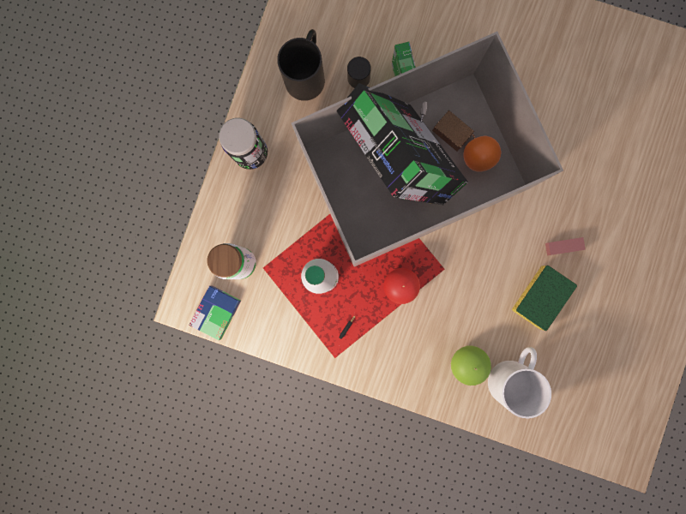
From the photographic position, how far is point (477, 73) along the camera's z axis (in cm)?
102.3

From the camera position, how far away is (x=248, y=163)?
988 millimetres

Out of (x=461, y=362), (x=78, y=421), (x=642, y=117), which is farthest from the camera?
(x=78, y=421)

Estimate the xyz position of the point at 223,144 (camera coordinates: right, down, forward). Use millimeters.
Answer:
(-213, -200, 925)

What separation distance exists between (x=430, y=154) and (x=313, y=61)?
1.126 feet

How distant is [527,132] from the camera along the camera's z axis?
3.016 feet

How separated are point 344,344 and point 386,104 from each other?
0.461 meters

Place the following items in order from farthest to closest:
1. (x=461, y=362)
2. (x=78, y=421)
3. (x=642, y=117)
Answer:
(x=78, y=421) > (x=642, y=117) > (x=461, y=362)

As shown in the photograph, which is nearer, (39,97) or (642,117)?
(642,117)

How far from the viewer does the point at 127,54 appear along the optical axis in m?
1.787

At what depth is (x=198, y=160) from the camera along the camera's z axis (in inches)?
69.43

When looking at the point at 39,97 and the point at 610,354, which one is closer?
the point at 610,354

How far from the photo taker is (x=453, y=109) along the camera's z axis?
103.9 centimetres

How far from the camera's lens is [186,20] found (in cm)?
178.8

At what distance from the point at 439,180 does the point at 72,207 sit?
4.640ft

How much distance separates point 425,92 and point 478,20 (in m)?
0.192

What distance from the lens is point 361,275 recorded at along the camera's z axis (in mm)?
1030

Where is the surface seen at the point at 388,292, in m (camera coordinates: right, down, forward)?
(0.086, 0.067, 0.977)

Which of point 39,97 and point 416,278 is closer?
point 416,278

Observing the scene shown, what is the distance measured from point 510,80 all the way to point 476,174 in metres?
0.197

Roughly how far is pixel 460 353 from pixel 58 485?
149.6 centimetres

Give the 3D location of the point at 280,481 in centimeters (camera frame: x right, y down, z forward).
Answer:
(-20.4, 73.8, 170.6)

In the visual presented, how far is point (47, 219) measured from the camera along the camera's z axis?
1.765 metres
